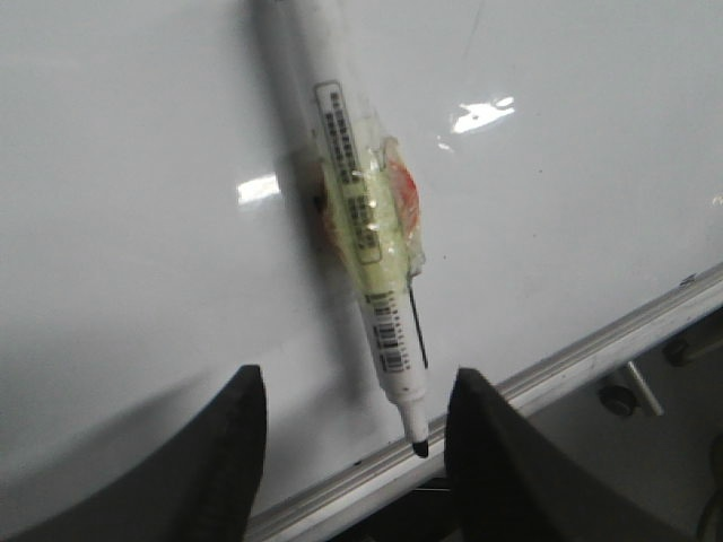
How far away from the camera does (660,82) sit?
0.20 m

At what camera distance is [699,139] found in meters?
0.22

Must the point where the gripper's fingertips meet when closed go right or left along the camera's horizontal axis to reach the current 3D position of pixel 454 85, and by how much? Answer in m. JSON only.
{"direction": "right", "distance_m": 0.026}

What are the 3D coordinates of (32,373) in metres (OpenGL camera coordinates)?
(-0.069, -0.026, -0.118)

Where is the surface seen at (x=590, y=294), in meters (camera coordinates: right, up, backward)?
(0.083, -0.017, -0.204)

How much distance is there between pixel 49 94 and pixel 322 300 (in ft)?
0.26

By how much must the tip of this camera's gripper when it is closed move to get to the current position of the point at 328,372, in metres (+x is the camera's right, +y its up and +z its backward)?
(-0.009, -0.001, -0.038)

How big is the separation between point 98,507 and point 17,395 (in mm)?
67

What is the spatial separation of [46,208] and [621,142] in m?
0.18

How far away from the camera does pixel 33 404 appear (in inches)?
4.68

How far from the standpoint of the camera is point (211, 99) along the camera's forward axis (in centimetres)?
12.4

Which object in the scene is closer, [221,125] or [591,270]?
[221,125]

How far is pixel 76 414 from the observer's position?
124mm

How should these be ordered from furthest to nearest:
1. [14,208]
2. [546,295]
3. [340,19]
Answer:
[546,295], [340,19], [14,208]

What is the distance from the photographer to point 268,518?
156 mm

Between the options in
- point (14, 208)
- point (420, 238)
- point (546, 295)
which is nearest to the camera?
point (14, 208)

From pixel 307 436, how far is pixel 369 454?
0.02 meters

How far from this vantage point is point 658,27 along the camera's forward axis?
19.1 cm

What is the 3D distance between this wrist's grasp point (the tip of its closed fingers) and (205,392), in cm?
4.4

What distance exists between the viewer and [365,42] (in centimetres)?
13.9

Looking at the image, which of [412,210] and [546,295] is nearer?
[412,210]

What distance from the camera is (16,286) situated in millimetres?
113

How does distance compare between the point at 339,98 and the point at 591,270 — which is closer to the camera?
the point at 339,98

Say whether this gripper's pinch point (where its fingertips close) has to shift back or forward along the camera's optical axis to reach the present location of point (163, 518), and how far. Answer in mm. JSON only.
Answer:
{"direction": "back", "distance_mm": 54}

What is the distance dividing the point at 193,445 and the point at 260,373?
26 millimetres

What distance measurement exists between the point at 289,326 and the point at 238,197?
1.46 inches

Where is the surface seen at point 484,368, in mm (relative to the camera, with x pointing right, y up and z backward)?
(40, -40, -185)
